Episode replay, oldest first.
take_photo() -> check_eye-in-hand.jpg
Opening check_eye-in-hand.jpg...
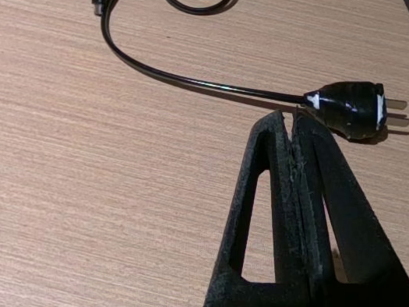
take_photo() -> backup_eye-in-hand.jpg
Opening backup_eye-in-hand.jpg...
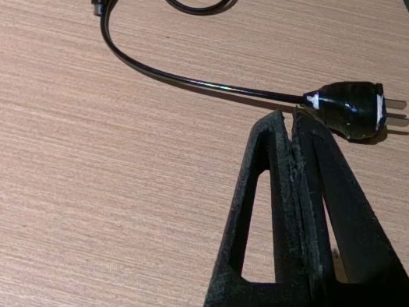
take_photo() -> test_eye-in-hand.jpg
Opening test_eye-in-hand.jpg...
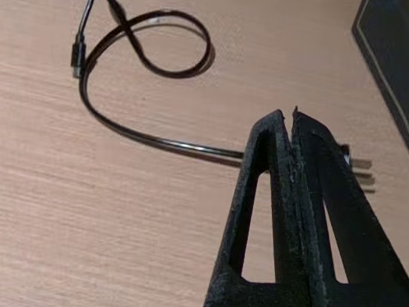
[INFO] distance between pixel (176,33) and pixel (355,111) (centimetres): 14
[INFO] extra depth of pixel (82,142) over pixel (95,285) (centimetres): 5
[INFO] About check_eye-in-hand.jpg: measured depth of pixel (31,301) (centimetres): 23
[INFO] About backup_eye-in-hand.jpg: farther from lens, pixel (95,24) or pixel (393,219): pixel (95,24)
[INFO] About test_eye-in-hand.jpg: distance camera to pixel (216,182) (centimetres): 29
